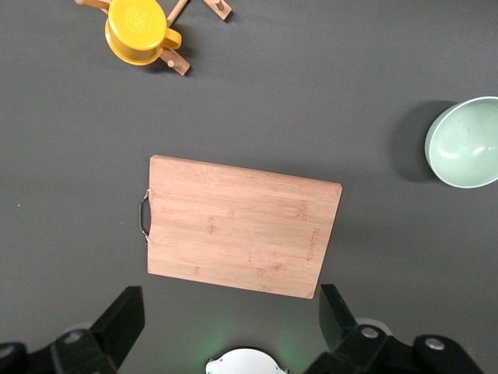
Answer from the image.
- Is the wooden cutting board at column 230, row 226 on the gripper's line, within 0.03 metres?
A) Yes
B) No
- B) No
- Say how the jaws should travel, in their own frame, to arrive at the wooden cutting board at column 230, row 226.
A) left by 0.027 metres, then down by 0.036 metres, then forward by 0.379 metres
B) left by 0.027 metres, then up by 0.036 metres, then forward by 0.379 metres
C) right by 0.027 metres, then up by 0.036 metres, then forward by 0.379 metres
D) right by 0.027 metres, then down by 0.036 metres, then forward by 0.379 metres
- A) left by 0.027 metres, then down by 0.036 metres, then forward by 0.379 metres
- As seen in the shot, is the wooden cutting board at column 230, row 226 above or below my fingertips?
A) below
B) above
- B) above
